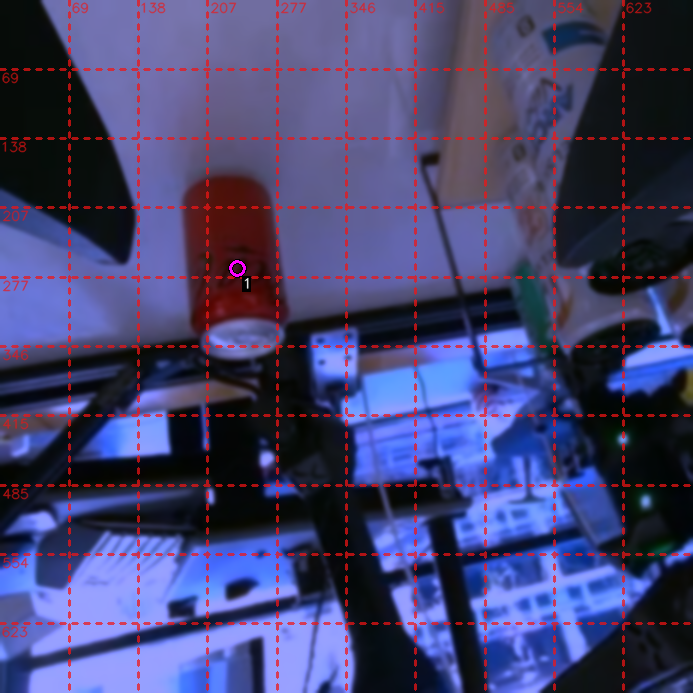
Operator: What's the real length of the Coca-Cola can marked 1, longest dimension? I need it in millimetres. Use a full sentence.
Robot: The physical length of the Coca-Cola can marked 1 comes to roughly 131 mm.
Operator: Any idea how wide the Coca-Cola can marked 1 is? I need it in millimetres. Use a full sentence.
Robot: The estimated width of the Coca-Cola can marked 1 is 63 mm.
